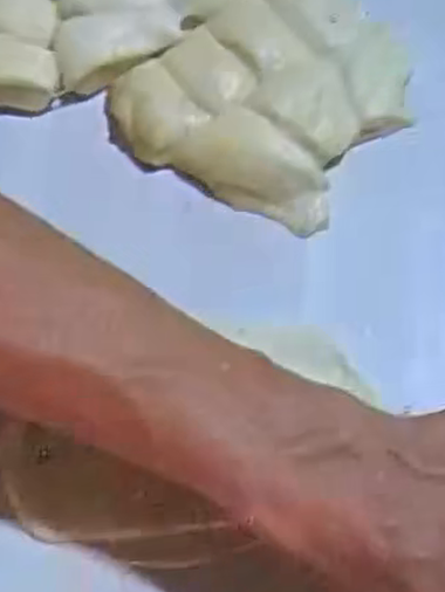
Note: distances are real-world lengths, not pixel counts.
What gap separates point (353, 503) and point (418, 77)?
0.883 ft

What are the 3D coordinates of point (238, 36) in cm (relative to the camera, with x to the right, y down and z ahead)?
(0.7, -12.1, 37.0)

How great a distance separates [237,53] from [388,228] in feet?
0.572

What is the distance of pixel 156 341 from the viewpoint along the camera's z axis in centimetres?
24.7

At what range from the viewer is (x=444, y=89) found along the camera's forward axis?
0.432 metres

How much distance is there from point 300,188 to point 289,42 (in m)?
0.073

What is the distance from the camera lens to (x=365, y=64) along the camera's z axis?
0.354 m

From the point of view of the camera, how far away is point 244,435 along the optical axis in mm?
242

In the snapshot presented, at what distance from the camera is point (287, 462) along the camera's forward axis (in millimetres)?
242

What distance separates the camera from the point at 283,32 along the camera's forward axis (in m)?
0.369

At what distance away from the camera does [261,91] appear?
35.5 centimetres

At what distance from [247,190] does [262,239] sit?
0.183m

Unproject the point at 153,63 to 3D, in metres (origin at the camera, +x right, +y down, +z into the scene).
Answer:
(-0.031, -0.107, 0.370)

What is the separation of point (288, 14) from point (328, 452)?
0.220 meters

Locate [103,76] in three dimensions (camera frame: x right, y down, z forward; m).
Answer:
(-0.055, -0.102, 0.374)

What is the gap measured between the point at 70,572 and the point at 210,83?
20.8 centimetres

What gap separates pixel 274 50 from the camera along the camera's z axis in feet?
1.193

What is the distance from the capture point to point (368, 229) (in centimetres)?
49.9
